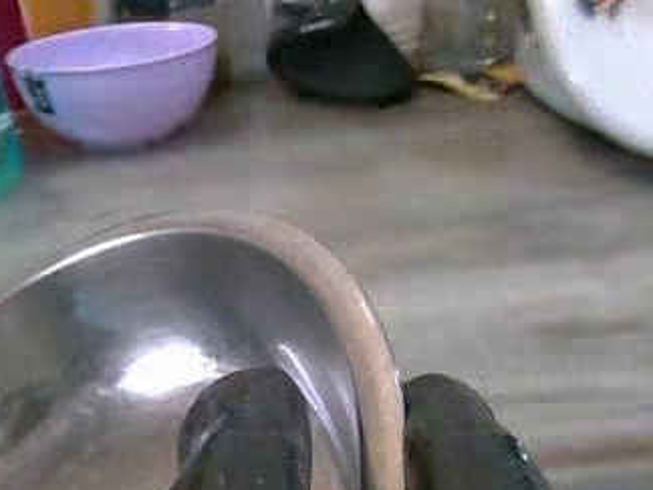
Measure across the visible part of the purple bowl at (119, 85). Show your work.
True span ~ 12.2 cm
Edges: (22, 97), (213, 75)
Span in the image = sqrt((213 - 22)**2 + (97 - 75)**2) = 192 px
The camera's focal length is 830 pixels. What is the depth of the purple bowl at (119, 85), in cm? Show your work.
Depth = focal length * true span / span in the image = 830 * 12.2 / 192 = 52.7 cm
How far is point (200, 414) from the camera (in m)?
0.10
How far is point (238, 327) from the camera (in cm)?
15.3
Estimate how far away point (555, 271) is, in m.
0.34
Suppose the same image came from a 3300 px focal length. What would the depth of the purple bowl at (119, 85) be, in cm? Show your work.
Depth = focal length * true span / span in the image = 3300 * 12.2 / 192 = 209.7 cm
